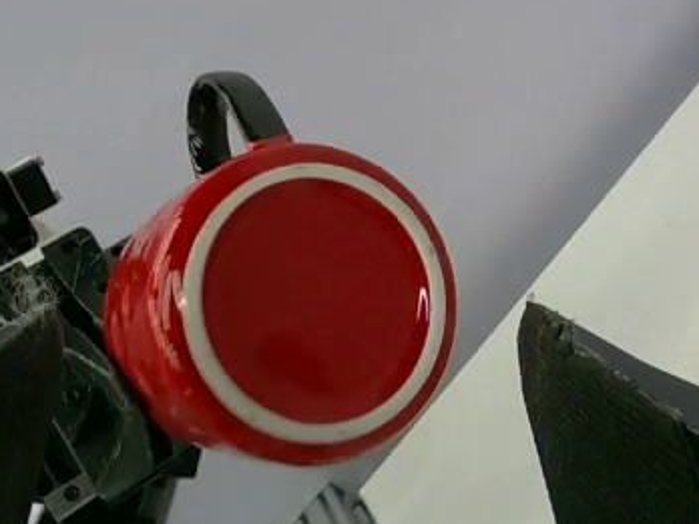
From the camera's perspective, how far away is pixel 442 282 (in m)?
0.196

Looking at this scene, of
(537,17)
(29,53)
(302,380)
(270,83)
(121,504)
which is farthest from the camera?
(537,17)

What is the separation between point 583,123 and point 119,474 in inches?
28.25

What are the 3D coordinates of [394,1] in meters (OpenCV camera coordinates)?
(0.044, -0.259, 0.769)

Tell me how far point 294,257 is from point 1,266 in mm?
198

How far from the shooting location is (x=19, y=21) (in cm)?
66.8

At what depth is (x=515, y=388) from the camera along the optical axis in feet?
2.451

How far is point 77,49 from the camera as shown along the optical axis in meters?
0.689

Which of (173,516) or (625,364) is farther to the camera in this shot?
(173,516)

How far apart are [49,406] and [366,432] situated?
0.075 meters

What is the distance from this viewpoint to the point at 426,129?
81.4 centimetres

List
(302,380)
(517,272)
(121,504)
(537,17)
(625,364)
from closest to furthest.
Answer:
(625,364), (302,380), (121,504), (537,17), (517,272)

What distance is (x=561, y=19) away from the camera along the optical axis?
0.829 meters

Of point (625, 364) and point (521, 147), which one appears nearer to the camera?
point (625, 364)

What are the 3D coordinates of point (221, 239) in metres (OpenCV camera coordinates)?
(-0.029, -0.005, 0.176)

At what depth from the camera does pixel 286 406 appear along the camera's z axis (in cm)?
17.7

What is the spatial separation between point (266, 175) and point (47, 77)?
1.927 ft

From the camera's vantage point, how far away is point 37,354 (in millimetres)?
132

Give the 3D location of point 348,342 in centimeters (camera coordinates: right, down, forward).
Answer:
(-0.1, 1.9, 18.5)

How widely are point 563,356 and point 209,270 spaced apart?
8.1 cm

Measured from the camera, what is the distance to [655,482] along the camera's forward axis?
0.318 feet

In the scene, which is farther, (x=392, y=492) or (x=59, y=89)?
(x=392, y=492)
